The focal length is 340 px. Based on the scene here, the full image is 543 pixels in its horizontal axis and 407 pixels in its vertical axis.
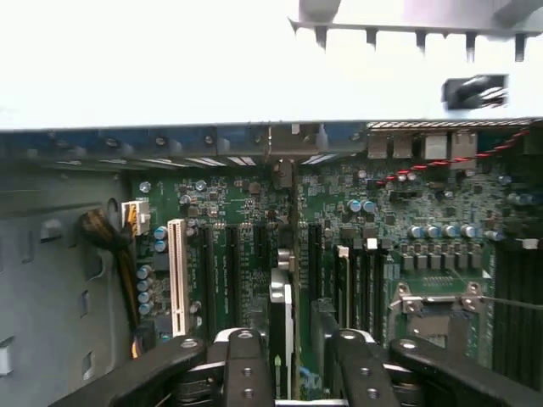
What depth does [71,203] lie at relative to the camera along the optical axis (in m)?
0.18

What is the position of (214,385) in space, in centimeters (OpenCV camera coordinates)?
(-1.6, 5.0, 9.4)

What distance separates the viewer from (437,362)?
0.292 feet

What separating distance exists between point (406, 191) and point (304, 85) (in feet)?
0.59

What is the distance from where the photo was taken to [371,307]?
0.25 metres

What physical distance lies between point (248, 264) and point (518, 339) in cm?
21.9

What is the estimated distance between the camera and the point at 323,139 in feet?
0.46

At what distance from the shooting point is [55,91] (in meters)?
0.10

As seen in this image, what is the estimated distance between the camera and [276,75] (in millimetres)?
97

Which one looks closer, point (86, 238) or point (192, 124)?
point (192, 124)

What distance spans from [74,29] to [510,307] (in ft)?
1.31

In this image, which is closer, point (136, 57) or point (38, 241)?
point (38, 241)

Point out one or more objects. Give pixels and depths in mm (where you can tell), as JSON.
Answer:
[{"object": "green motherboard", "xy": [255, 213], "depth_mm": 251}, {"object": "gpu", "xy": [282, 326]}]

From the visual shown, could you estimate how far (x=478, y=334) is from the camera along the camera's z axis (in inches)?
10.19

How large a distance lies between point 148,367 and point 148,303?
0.588ft

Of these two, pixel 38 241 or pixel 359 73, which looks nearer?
pixel 359 73

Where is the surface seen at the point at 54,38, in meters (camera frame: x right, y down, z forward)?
(-0.164, -0.129, 0.251)

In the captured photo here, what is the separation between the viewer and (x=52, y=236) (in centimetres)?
16.8
